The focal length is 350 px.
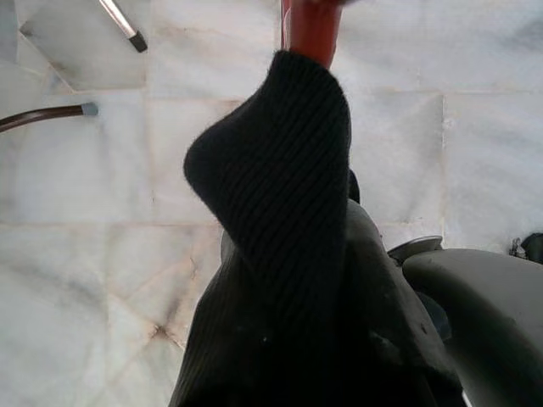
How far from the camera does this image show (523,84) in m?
0.602

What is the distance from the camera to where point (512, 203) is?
0.602 m

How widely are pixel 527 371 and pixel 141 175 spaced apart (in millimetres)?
678

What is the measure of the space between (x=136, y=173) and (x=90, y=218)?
141 millimetres

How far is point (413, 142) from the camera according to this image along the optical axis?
622 millimetres

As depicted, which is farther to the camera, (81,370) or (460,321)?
(81,370)

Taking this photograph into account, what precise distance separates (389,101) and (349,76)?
8.7 centimetres

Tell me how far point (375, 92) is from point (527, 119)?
26.7cm

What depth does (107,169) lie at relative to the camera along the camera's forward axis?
2.359 feet

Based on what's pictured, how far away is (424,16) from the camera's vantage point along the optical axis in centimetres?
62.5

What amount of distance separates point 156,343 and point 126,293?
0.117 m

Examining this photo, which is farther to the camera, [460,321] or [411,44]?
[411,44]

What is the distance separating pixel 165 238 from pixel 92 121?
30.1 centimetres

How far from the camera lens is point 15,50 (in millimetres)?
767

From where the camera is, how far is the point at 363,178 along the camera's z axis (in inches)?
24.88

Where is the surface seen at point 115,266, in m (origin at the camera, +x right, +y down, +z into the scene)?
(-0.325, 0.132, 0.707)

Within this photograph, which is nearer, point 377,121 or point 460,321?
point 460,321

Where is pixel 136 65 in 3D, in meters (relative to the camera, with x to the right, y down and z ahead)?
(-0.286, -0.285, 0.713)

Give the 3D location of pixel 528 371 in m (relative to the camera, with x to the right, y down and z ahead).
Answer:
(0.128, 0.085, 0.173)

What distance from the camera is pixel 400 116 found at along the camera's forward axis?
2.053 feet

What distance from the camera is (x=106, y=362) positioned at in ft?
2.317
